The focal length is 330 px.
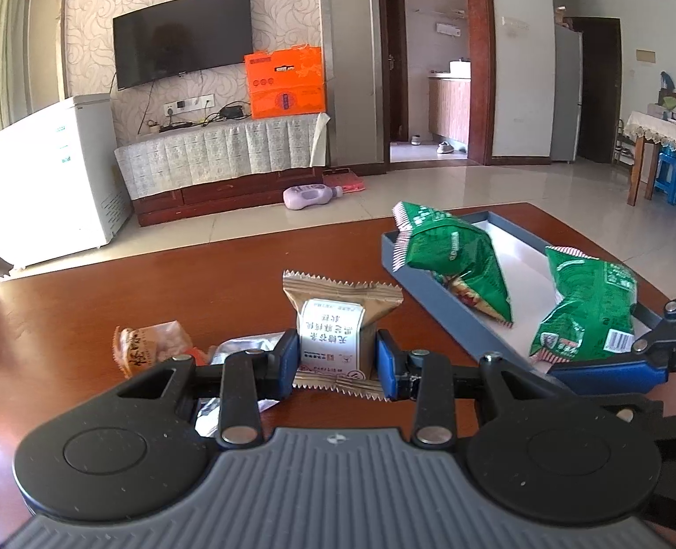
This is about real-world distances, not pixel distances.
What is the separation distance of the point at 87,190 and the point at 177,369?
5.896ft

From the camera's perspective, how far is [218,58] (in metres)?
1.60

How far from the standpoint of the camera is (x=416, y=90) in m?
3.24

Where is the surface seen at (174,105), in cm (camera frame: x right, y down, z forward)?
(-105.8, -107.2, 172.9)

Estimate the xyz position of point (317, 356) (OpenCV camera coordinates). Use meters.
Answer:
(-0.009, 0.035, 0.137)

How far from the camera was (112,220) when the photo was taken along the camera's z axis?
1567 mm

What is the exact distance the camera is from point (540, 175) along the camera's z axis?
233.2 cm

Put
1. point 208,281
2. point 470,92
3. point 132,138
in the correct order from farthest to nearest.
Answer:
1. point 470,92
2. point 132,138
3. point 208,281

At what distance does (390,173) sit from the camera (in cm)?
229.2

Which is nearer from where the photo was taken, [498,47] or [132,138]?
[132,138]

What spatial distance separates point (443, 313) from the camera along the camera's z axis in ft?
0.91

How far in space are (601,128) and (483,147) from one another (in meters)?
2.42

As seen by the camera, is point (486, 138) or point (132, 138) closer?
point (132, 138)

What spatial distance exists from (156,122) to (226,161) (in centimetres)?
70.1

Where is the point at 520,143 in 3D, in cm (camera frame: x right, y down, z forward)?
(167.4, -117.9, 252.1)

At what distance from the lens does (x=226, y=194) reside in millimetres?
1763

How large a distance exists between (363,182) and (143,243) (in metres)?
1.42

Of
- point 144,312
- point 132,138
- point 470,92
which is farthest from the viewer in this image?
point 470,92

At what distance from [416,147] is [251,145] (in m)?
2.11

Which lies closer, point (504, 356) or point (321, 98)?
point (504, 356)

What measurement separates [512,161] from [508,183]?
693mm

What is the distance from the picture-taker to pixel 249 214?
174.3cm

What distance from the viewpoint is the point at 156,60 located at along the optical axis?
1.48 m
